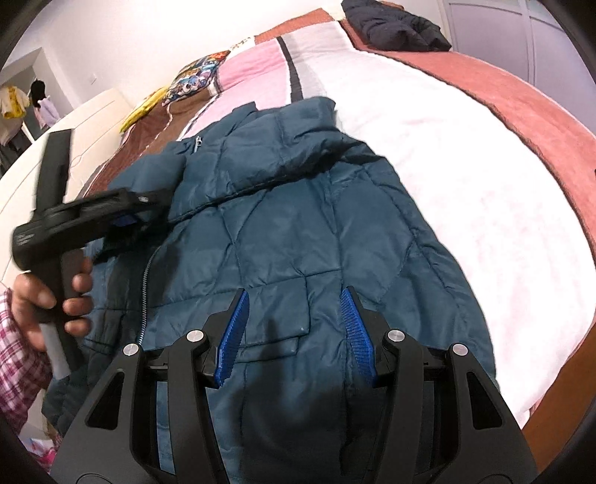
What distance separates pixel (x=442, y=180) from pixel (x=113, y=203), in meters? 0.318 m
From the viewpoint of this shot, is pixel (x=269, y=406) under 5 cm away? No
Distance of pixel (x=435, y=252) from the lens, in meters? 0.127 m
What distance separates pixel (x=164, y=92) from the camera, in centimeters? 110.1 cm
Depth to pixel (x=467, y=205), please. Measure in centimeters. 15.6 cm
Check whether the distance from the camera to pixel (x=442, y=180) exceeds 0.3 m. No
